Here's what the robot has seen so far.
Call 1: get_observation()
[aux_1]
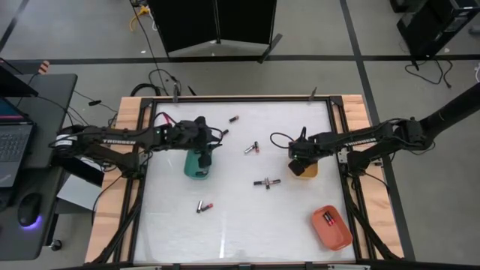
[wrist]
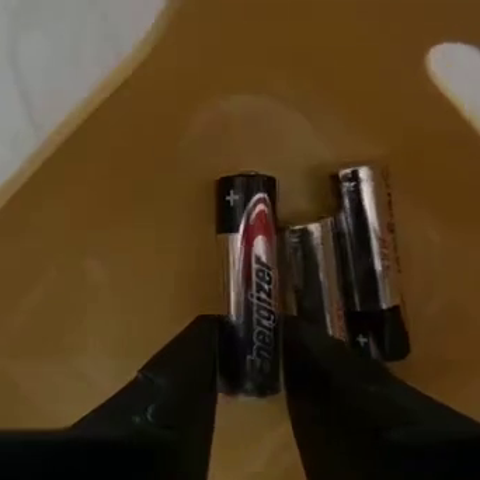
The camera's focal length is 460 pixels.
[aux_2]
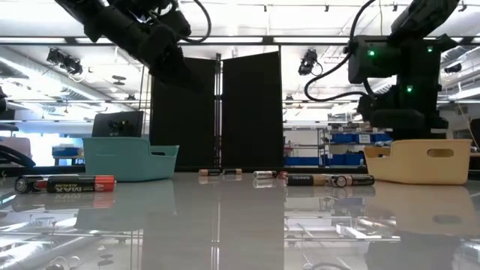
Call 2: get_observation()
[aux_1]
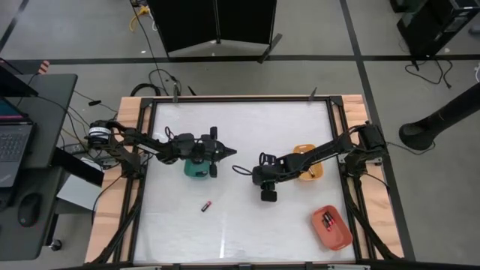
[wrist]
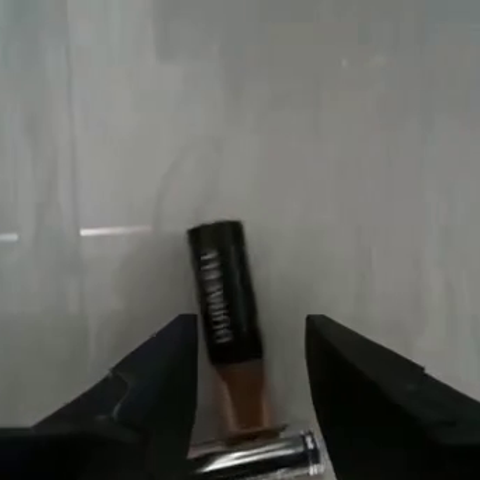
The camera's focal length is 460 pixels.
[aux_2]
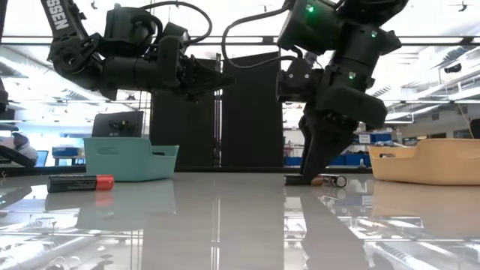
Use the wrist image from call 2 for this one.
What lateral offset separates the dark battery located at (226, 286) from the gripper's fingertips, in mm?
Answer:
5 to the left
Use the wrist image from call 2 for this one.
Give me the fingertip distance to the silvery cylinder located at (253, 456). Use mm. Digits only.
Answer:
28
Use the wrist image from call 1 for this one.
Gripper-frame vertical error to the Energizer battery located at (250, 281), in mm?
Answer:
16 up
